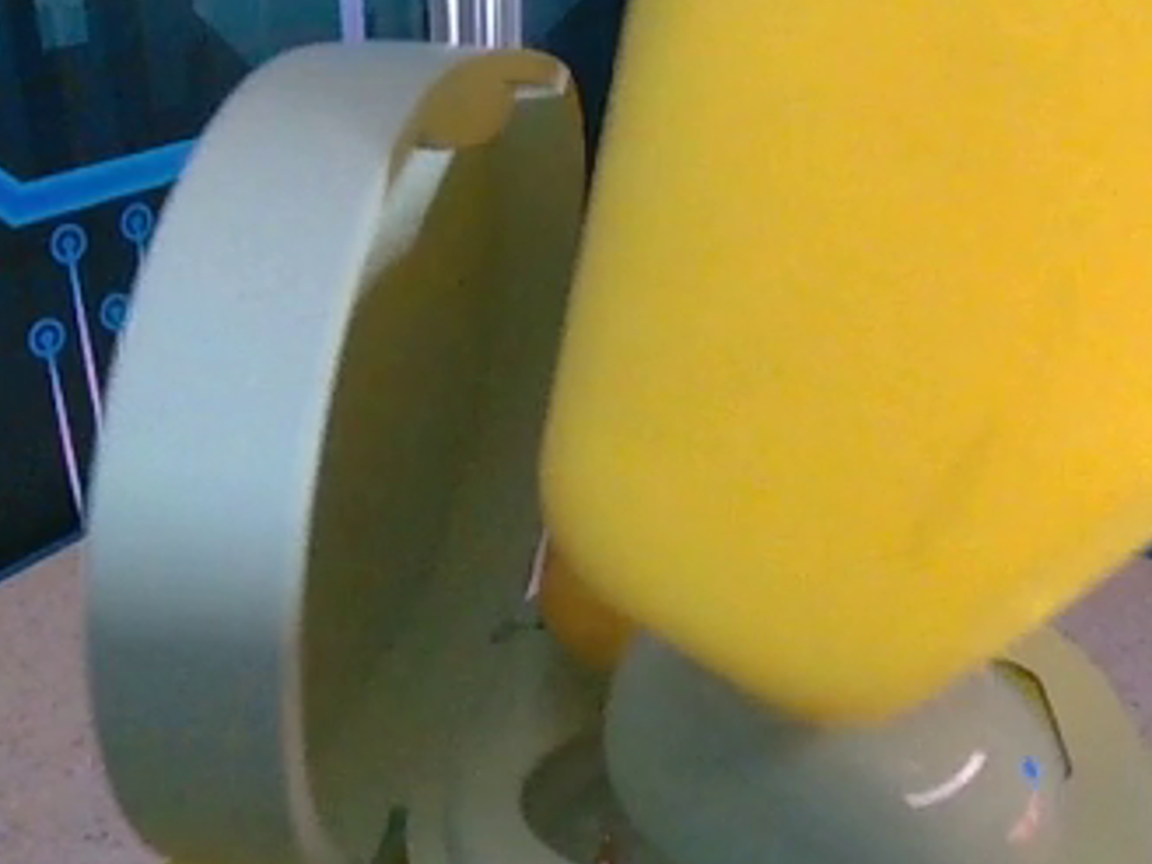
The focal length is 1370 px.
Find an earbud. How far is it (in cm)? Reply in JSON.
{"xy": [887, 844], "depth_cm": 6.0}
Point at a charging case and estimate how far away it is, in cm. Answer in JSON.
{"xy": [285, 397], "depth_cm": 5.2}
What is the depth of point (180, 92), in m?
0.638
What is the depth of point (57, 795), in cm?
46.6
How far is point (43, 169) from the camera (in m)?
0.585
